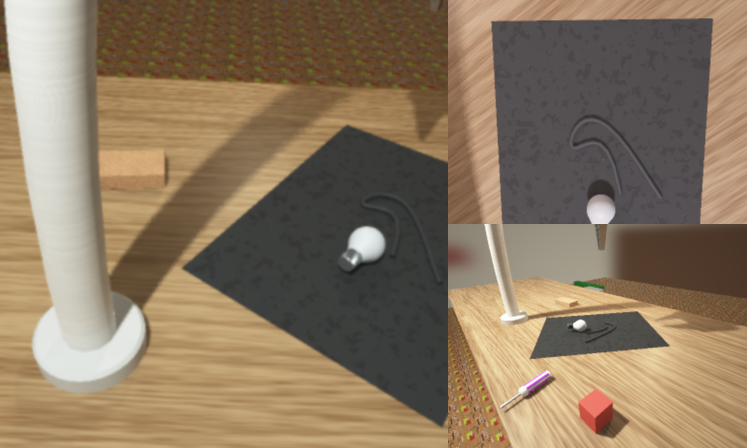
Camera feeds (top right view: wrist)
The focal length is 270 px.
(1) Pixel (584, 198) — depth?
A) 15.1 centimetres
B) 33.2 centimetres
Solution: B)
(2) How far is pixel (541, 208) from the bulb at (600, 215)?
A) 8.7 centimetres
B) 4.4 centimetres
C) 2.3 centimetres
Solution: A)
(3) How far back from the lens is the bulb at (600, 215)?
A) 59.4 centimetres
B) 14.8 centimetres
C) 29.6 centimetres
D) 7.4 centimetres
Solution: C)
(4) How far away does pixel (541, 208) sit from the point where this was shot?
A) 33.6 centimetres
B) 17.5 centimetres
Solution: A)
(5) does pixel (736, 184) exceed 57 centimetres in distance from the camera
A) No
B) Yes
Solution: A)
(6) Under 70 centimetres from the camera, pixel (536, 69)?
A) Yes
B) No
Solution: A)
